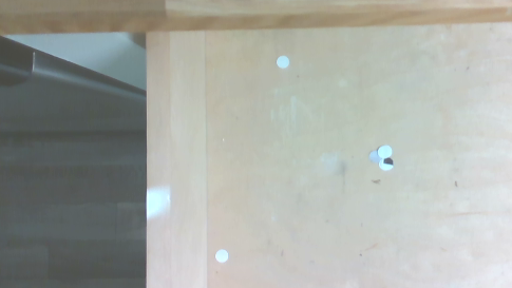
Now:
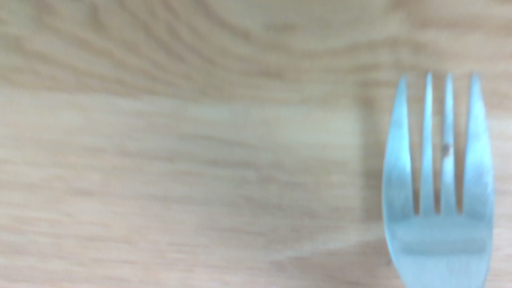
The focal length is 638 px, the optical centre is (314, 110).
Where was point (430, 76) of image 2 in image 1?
out of view
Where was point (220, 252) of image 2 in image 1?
out of view
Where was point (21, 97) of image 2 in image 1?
out of view
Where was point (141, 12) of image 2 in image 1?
out of view
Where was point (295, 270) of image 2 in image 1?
out of view
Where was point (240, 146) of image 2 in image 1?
out of view
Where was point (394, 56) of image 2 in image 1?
out of view
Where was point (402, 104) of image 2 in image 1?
out of view
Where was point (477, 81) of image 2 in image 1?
out of view
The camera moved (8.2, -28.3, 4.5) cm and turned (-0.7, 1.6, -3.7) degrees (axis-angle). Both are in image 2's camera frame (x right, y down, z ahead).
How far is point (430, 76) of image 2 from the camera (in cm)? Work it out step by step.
Match in image 1: out of view, so can't triangulate
Depth ~ 18.3 cm
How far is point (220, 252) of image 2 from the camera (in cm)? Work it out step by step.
Match in image 1: out of view, so can't triangulate
Depth ~ 18.4 cm
